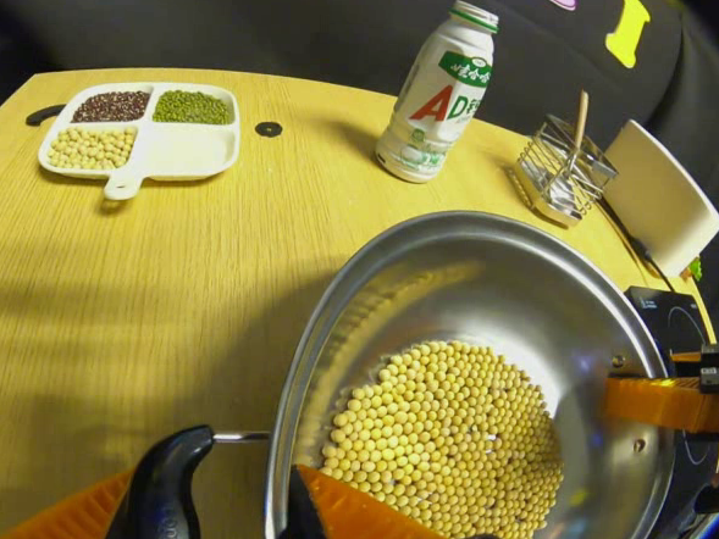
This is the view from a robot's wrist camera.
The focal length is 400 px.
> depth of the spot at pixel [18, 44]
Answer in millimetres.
Approximately 261 millimeters.
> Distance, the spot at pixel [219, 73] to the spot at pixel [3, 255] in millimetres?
I get 374 millimeters.
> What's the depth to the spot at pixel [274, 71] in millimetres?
Depth: 463 millimeters.
